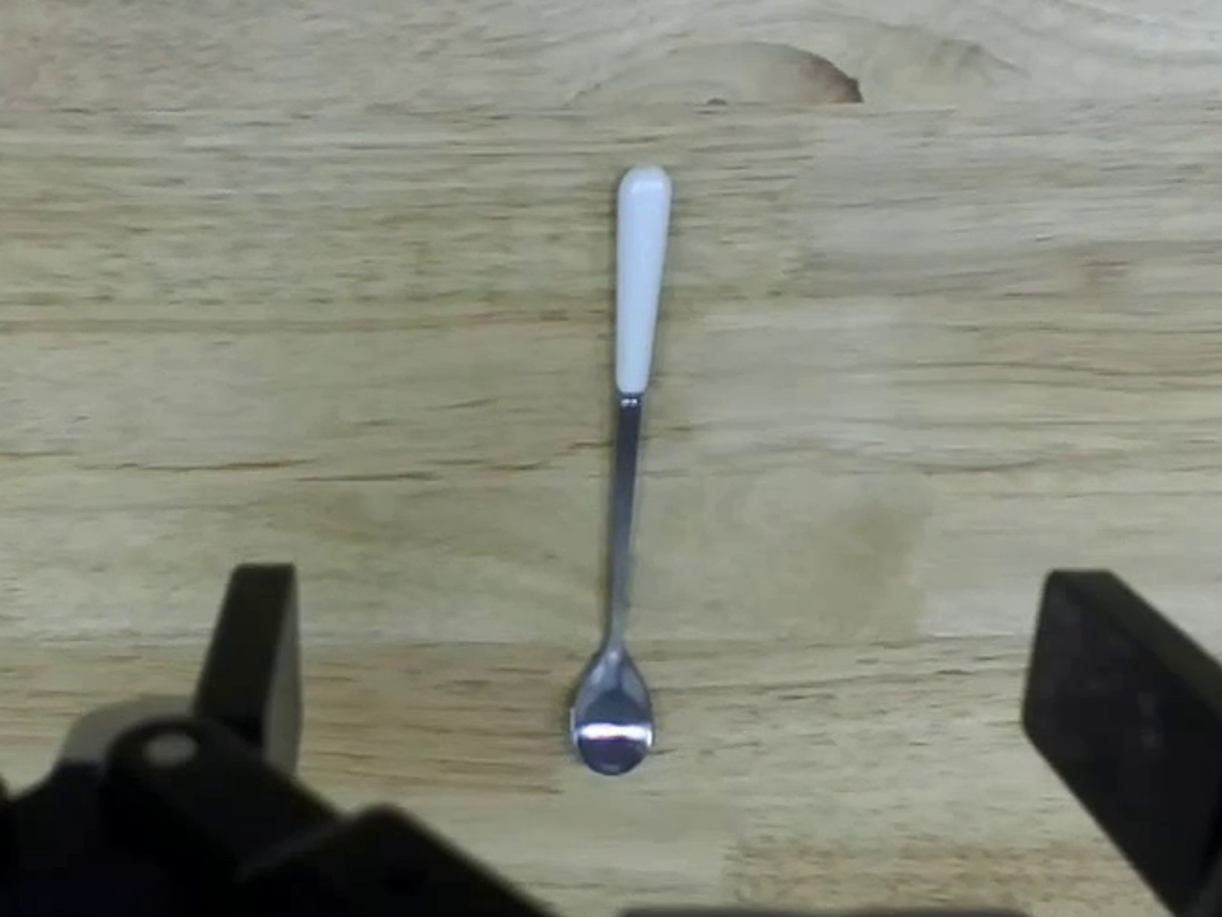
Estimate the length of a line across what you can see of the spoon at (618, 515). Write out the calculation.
True size: about 17.1 cm
Opposite edges: (610, 776), (631, 169)
Size in the image = sqrt((631 - 610)^2 + (776 - 169)^2) = 607 px
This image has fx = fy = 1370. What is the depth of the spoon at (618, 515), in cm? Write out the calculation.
Depth = focal length * true size / size in the image = 1370 * 17.1 / 607 = 38.6 cm
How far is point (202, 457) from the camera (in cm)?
38.2
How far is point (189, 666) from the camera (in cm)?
40.2
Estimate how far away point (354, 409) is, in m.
0.378
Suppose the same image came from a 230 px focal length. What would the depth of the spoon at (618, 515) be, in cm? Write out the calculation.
Depth = focal length * true size / size in the image = 230 * 17.1 / 607 = 6.5 cm
